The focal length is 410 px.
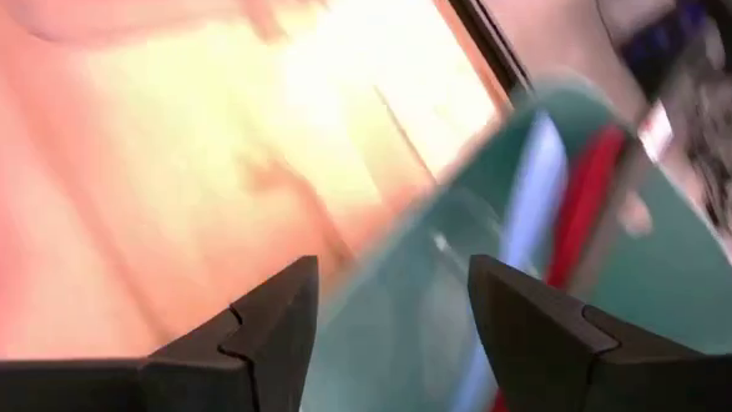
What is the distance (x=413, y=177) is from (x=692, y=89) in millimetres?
2592

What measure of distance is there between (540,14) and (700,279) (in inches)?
88.32

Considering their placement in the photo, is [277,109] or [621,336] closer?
[621,336]

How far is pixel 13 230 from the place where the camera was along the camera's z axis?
0.192m

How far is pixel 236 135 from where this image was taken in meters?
0.256

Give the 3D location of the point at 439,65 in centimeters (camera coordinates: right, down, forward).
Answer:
(6.4, -12.3, 35.7)

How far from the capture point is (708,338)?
23.3 cm

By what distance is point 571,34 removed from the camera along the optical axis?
85.43 inches

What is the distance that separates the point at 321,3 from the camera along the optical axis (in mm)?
321

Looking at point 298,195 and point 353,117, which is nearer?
point 298,195

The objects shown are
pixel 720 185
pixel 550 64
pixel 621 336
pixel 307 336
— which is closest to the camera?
pixel 621 336

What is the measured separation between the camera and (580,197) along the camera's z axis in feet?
0.687

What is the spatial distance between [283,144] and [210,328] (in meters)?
0.213

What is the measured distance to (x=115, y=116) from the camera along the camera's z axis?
22.9 centimetres

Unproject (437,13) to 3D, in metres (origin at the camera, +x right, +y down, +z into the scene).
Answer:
(0.066, -0.179, 0.378)

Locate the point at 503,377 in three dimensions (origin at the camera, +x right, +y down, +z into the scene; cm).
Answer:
(3.0, 3.8, 8.9)

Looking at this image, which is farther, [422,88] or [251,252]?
[422,88]

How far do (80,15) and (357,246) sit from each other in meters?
0.216

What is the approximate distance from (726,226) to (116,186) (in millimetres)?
2822

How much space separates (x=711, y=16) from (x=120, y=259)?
2.716m

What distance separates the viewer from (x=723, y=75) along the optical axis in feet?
6.725

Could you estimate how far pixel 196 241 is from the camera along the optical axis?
22.7 centimetres

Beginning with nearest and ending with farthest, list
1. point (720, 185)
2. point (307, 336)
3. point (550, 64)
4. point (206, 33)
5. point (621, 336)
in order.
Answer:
point (621, 336) → point (307, 336) → point (206, 33) → point (550, 64) → point (720, 185)
